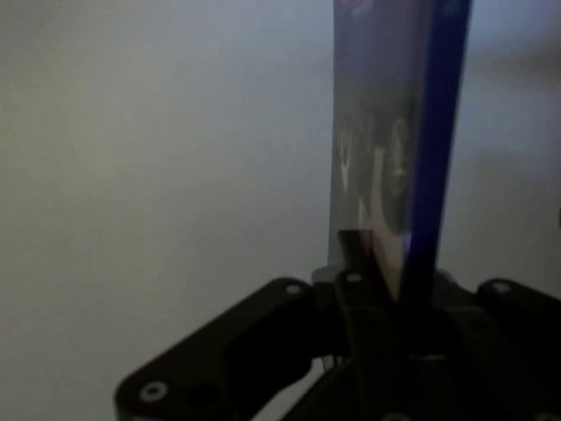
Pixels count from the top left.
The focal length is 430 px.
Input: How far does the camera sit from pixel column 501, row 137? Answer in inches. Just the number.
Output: 20.9
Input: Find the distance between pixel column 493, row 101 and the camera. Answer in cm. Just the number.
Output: 52.4
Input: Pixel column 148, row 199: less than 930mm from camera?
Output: Yes.
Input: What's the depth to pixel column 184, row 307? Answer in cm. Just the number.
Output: 58.8
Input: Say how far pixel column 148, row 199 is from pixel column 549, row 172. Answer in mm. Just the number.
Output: 514
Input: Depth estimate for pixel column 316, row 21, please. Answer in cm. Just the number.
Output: 51.3
